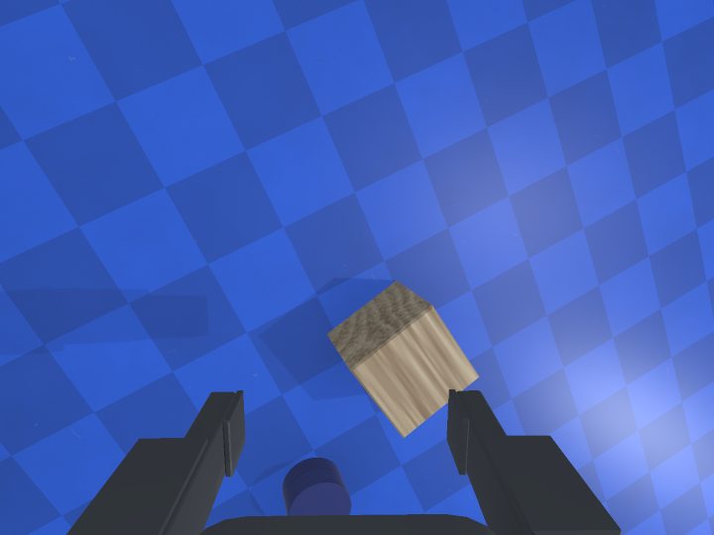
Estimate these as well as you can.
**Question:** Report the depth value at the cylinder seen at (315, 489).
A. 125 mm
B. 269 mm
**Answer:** B

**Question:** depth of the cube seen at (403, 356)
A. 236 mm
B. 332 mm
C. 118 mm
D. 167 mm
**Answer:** A

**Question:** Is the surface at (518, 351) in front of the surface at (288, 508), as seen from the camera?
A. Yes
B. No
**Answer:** B

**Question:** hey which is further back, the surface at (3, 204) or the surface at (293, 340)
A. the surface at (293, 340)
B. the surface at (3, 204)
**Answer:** A

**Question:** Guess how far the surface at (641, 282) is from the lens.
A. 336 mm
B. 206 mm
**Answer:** A

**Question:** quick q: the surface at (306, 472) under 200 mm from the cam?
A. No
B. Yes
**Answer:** A

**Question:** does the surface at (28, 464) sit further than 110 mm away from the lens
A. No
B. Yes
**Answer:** B

